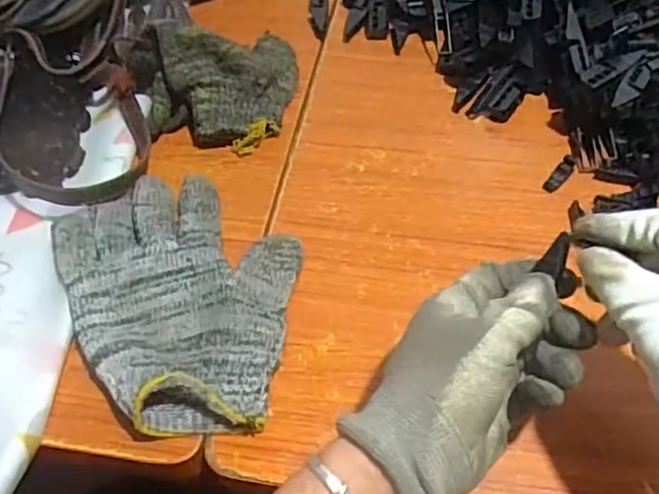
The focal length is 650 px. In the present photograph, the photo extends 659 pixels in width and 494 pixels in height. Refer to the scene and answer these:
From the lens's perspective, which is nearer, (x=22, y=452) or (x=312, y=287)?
(x=22, y=452)

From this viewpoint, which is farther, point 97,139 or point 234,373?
point 97,139

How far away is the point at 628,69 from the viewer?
47.6 centimetres

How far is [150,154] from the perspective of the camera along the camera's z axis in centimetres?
50.5

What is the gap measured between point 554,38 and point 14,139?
42.1 cm

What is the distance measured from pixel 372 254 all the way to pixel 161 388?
0.549 ft

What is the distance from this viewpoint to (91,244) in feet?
1.403

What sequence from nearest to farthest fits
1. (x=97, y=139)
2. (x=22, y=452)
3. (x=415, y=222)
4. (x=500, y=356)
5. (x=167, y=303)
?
(x=500, y=356) → (x=22, y=452) → (x=167, y=303) → (x=415, y=222) → (x=97, y=139)

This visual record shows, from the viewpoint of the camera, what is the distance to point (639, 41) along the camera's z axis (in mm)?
519

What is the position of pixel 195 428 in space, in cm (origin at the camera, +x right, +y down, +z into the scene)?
(-7.6, 10.3, 36.8)

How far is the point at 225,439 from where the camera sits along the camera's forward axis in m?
0.366

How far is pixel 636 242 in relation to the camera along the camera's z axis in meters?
0.313

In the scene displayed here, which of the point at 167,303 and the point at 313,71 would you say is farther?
the point at 313,71

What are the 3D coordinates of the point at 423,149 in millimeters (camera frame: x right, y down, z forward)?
(73, -75, 503)

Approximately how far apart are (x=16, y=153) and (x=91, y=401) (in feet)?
0.660

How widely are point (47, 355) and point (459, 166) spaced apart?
0.313m

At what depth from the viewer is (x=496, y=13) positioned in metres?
0.546

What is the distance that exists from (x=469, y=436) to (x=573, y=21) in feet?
1.203

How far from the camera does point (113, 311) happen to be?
40.7 centimetres

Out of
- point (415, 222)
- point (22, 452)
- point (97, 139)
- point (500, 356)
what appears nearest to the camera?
point (500, 356)

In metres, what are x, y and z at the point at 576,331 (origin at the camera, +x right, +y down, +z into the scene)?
(0.124, 0.043, 0.328)

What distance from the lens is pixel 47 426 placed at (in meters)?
0.374

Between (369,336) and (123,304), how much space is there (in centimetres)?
15.7
